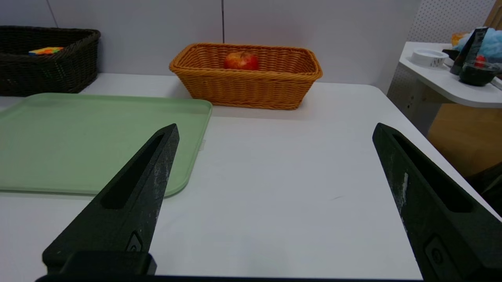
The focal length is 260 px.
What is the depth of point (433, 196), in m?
0.075
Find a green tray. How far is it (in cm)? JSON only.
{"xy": [73, 135], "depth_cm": 41.6}
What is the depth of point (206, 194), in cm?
32.9
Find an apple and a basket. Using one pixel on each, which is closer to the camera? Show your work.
Apple: pixel (239, 60), depth ≈ 54.1 cm
Basket: pixel (272, 87), depth ≈ 48.1 cm
Comparison: 48.1 < 54.1
Answer: basket
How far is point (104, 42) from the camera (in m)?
0.626
